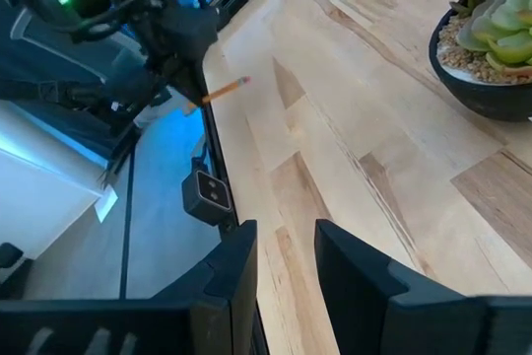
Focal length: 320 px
what correction lines the end effector up with the plant near (x=514, y=29)? horizontal and vertical
(Unit: cm) Use a full sentence.
For a straight-on approach to the plant near (x=514, y=29), shift the end effector 12.0cm right and 7.0cm up.
How much approach distance remains between the fingertips and the plant near (x=514, y=29) (cm)? Use a full sentence.
In the gripper's forward direction, the gap from the tips to the plant near (x=514, y=29) measures 8.3cm.
